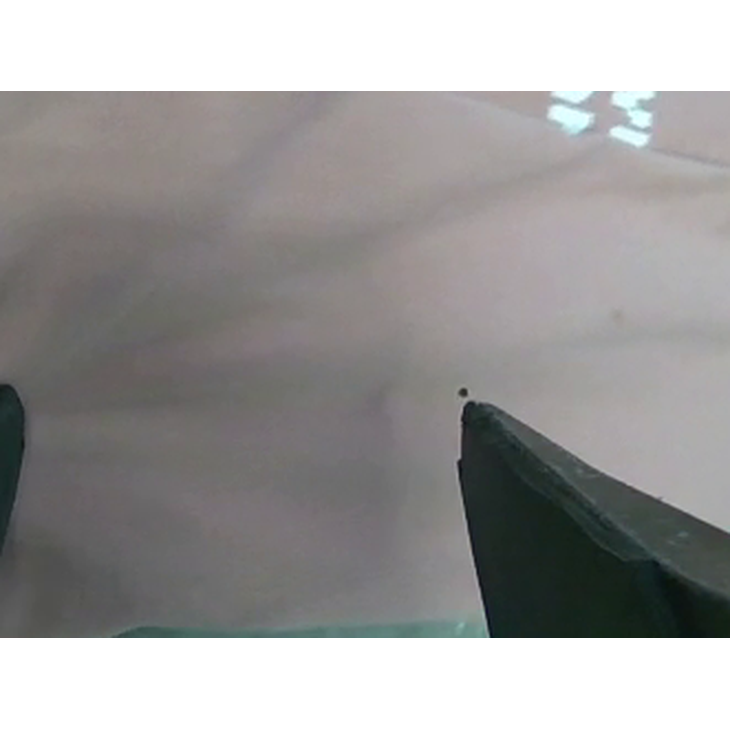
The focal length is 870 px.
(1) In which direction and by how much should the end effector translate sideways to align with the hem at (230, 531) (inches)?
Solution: 0.1 inches to the left
